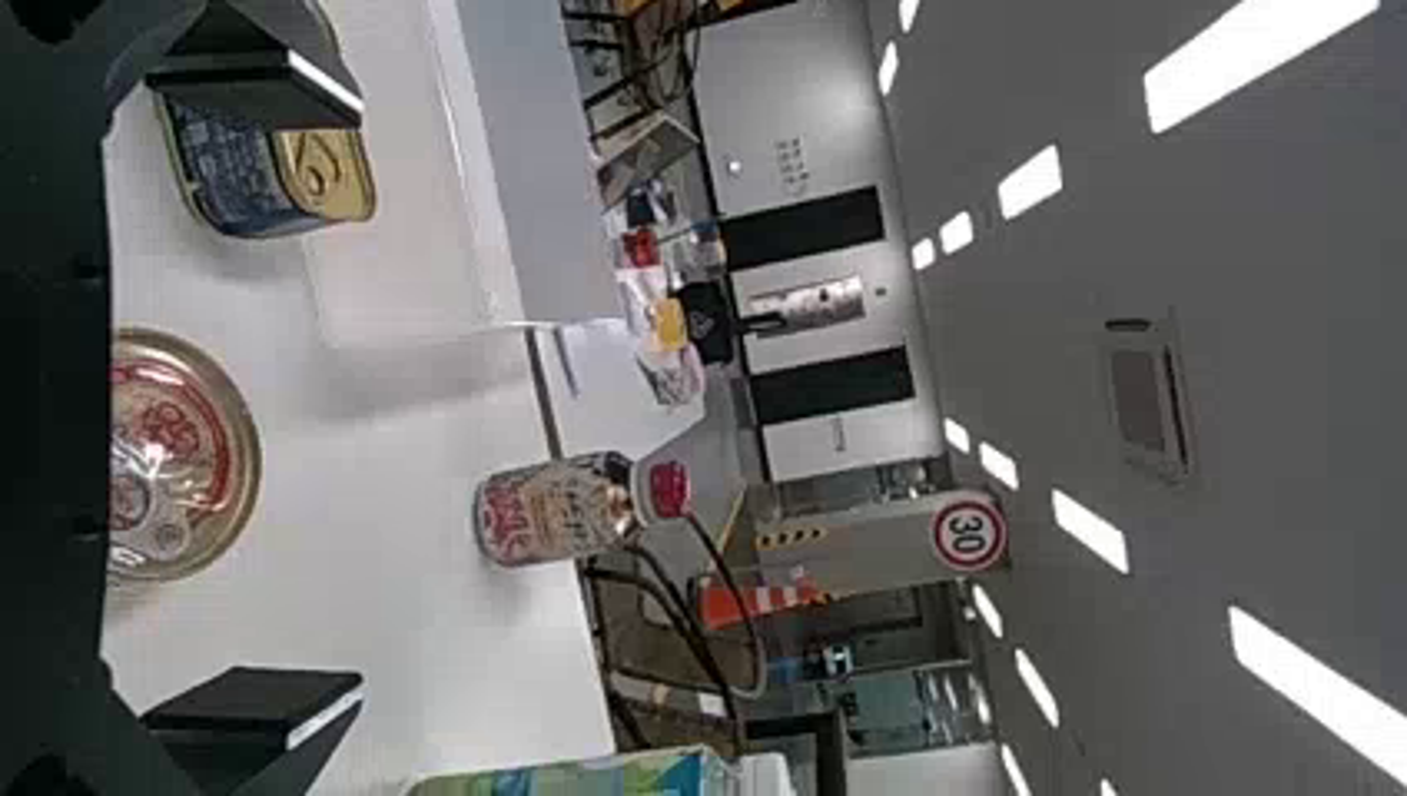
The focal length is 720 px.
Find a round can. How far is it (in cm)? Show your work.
Position in the image: (180, 456)
Opposite edges: (183, 576), (188, 343)
Apparent size = √((188 - 183)² + (576 - 343)²) = 233 px
Physical size ≈ 7.5 cm
Depth = focal length × physical size / apparent size = 720 × 7.5 / 233 = 23.2 cm
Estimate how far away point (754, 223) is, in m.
8.244
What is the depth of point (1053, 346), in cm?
456.6
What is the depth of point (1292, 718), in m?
2.836
